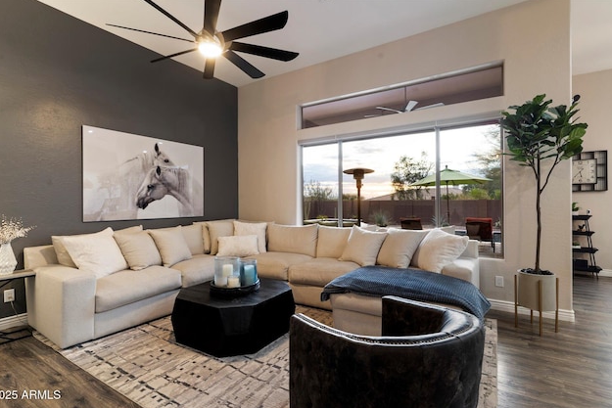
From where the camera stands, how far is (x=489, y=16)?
3.49m

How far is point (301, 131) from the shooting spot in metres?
5.02

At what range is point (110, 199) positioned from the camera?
368cm

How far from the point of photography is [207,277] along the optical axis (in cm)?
359

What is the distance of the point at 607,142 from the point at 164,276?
709 cm

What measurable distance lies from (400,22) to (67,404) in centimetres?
479

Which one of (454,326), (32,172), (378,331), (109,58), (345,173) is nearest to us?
(454,326)

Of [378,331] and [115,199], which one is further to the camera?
[115,199]

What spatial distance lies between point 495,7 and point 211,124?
431cm

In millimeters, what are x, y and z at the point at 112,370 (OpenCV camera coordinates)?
(-1430, 1226, 2135)

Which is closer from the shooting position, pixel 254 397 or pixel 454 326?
pixel 454 326

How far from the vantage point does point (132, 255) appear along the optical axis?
3238mm

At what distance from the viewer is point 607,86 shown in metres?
4.98

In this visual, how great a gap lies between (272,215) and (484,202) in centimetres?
326

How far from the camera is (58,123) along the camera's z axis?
128 inches

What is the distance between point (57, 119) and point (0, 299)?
1.94 meters

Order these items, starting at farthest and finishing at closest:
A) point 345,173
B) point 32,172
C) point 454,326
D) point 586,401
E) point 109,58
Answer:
point 345,173 → point 109,58 → point 32,172 → point 586,401 → point 454,326

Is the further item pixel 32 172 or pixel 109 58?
pixel 109 58

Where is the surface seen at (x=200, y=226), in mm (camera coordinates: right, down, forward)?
(-1630, 346, 4476)

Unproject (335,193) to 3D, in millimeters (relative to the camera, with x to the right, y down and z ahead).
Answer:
(495, -183, 4974)

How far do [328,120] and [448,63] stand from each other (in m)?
1.90

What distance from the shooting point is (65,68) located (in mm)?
3312

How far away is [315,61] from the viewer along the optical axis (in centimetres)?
469
